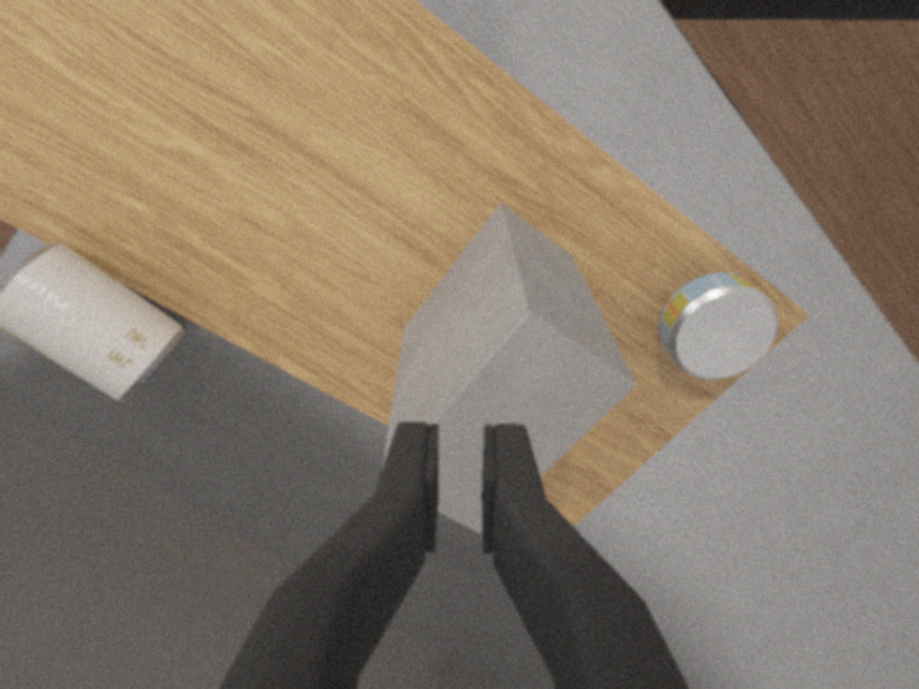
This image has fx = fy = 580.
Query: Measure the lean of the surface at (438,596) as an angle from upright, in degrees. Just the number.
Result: 90
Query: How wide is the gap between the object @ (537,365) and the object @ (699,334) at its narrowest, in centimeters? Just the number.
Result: 9.1
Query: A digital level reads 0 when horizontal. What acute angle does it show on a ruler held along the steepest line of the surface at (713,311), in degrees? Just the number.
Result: 0
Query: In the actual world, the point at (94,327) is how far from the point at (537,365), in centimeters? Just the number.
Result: 32.6
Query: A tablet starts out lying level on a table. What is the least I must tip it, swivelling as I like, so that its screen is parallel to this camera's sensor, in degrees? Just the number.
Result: 30
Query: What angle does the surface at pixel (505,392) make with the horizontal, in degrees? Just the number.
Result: 0
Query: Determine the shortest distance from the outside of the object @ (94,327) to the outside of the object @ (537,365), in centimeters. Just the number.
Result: 17.4
